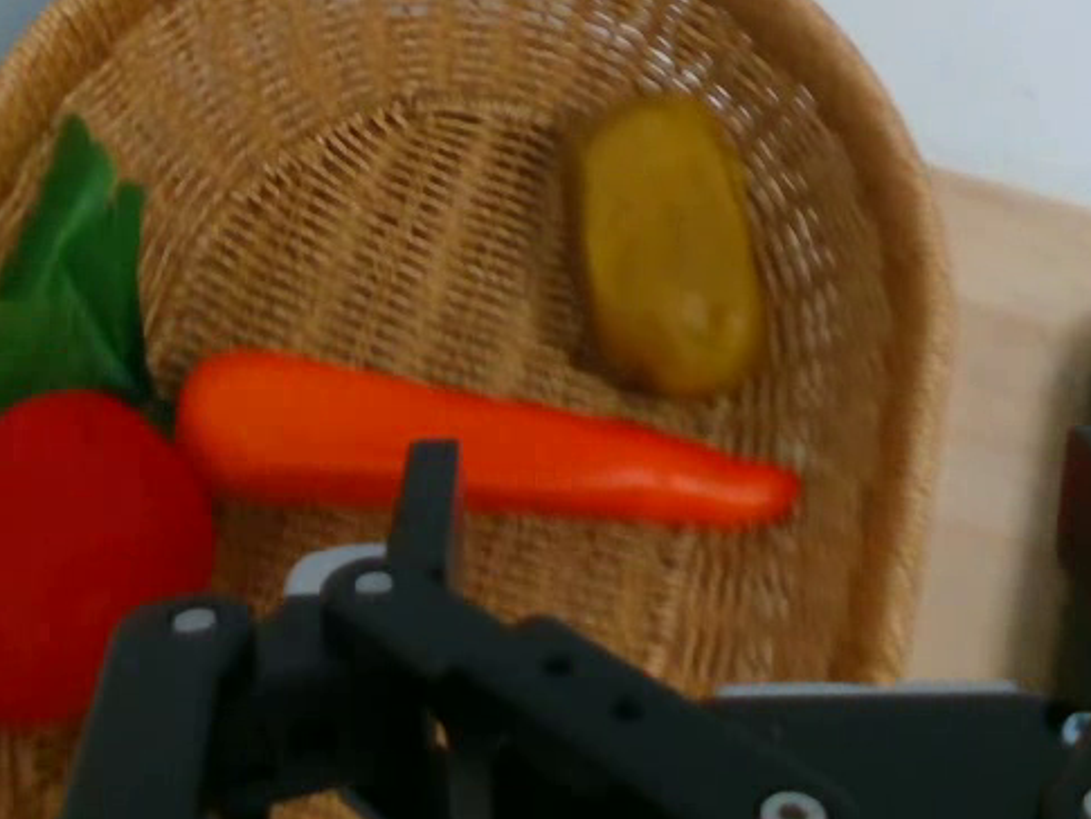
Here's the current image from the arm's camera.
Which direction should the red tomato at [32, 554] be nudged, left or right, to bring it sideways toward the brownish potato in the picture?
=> right
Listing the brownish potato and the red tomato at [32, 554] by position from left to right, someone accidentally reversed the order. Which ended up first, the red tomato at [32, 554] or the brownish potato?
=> the brownish potato
